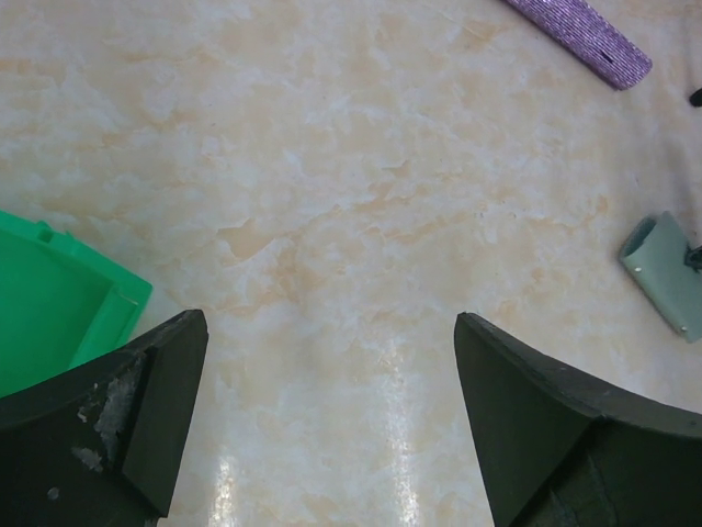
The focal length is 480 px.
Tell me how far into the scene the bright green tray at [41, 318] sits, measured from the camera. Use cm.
30.5 centimeters.
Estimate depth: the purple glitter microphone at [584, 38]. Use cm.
48.2 centimeters.
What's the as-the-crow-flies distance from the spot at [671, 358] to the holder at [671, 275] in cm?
7.9 centimeters.
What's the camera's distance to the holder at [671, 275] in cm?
46.1 centimeters.
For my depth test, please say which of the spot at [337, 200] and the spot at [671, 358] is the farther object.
The spot at [671, 358].
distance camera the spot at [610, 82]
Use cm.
51.5 centimeters.
